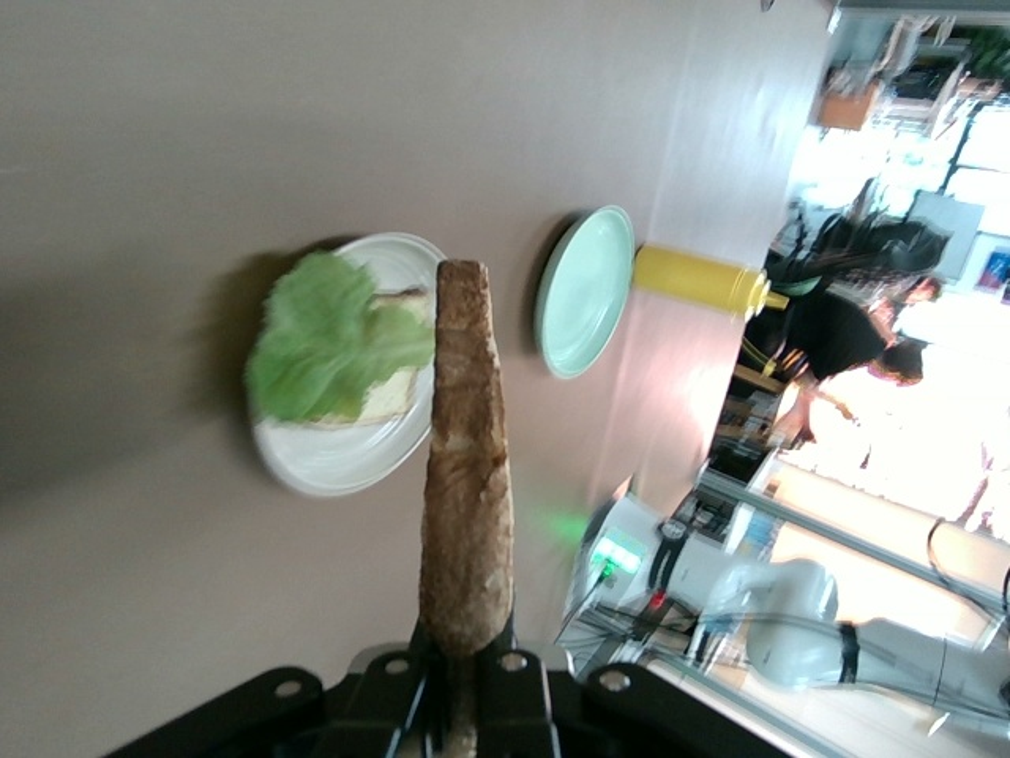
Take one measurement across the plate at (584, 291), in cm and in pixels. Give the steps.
Physical size ≈ 20.0 cm
Edge pixels: (552, 372), (616, 207)
Size in the image = √((616 - 552)² + (372 - 207)²) = 177 px
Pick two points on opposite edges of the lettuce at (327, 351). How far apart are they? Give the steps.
Physical size ≈ 10.3 cm
Edge pixels: (272, 416), (371, 300)
Size in the image = √((371 - 272)² + (416 - 300)²) = 153 px
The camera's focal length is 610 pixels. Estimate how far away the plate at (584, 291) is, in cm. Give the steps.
Depth = focal length · physical size / size in the image = 610 · 20.0 / 177 = 68.9 cm
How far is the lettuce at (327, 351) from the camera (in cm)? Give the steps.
Depth = focal length · physical size / size in the image = 610 · 10.3 / 153 = 41.1 cm
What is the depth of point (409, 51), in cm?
41.4
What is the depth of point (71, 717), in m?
0.369
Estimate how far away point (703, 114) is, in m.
0.881
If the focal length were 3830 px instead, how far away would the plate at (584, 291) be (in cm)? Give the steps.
Depth = focal length · physical size / size in the image = 3830 · 20.0 / 177 = 432.8 cm
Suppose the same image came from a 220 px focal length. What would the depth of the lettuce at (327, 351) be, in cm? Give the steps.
Depth = focal length · physical size / size in the image = 220 · 10.3 / 153 = 14.8 cm
